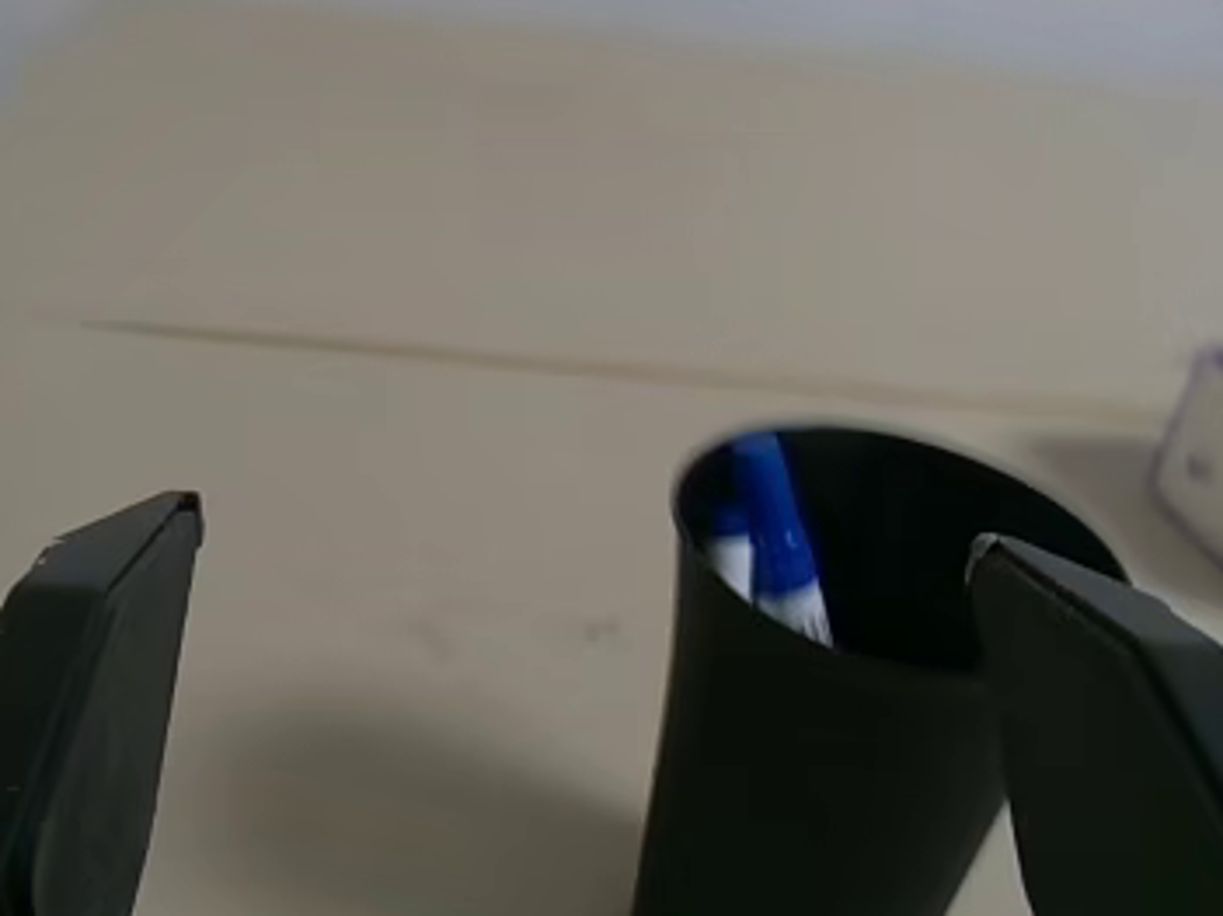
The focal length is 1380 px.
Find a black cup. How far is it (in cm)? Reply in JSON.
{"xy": [820, 750], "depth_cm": 23.5}
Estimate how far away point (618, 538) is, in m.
0.468
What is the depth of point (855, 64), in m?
1.052
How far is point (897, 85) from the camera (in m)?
1.004
